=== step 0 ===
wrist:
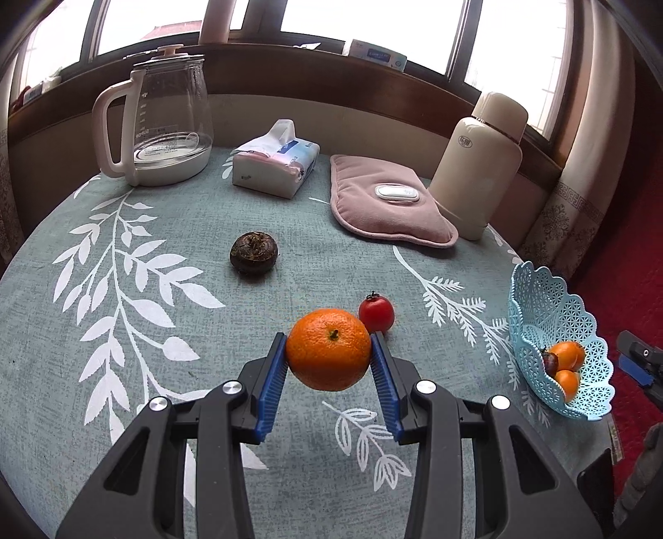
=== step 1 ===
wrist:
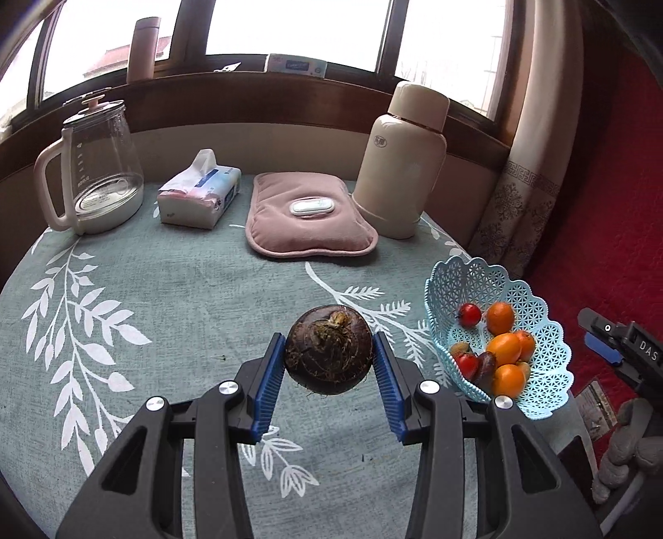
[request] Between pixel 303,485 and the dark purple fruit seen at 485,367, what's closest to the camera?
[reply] pixel 303,485
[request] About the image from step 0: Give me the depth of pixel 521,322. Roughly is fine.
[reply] approximately 17 cm
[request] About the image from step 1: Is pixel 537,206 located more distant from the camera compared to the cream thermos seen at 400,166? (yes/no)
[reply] yes
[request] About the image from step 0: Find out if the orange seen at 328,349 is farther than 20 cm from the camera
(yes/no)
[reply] no
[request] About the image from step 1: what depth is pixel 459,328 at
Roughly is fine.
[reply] approximately 27 cm
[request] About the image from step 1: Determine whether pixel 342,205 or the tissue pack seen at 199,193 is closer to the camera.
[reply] the tissue pack seen at 199,193
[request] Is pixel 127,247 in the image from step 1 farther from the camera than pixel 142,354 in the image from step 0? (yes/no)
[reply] yes
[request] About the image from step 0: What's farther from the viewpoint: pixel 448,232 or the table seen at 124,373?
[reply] pixel 448,232
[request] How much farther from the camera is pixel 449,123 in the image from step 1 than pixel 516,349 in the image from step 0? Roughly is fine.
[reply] 39 cm
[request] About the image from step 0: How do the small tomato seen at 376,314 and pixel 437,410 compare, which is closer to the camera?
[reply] pixel 437,410
